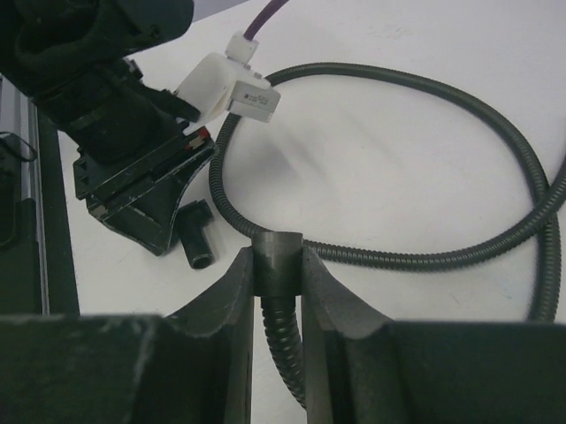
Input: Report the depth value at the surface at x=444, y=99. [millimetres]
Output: About 376 millimetres from the camera.
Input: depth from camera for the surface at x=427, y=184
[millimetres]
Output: Approximately 314 millimetres.
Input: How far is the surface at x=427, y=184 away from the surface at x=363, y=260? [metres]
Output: My estimate is 0.104 metres.
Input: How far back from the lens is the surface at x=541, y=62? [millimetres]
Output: Approximately 388 millimetres.
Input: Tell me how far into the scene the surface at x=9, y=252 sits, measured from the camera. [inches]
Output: Close to 13.6 inches.
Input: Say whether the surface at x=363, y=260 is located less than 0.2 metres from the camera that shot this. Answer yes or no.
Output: no
